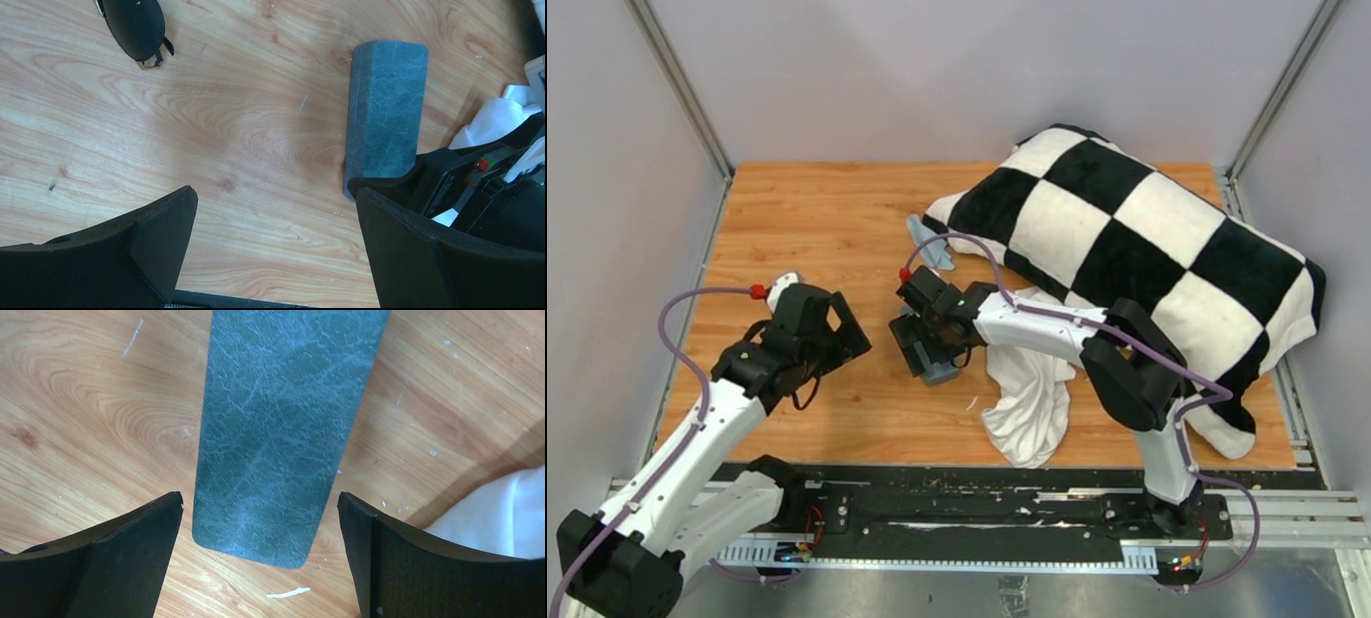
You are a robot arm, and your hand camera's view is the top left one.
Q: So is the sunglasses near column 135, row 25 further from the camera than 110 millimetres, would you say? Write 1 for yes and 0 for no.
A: 1
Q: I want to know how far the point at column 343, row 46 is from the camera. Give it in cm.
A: approx. 27.1 centimetres
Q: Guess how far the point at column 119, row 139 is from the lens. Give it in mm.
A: approx. 226 millimetres
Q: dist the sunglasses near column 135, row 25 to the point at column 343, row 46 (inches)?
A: approx. 7.2 inches
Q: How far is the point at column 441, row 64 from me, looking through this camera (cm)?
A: approx. 31.4 centimetres
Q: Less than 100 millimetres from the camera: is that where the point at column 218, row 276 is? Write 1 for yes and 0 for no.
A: 0
